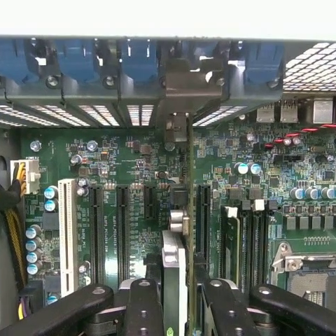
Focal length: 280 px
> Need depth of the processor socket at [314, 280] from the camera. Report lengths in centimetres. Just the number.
22.6
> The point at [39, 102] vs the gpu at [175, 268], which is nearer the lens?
point at [39, 102]
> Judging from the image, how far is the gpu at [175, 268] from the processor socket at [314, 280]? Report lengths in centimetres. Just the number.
15.3
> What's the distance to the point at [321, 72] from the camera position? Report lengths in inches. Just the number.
5.5
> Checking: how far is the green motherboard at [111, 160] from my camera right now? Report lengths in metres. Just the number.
0.210
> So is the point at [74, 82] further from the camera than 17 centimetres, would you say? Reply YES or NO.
NO
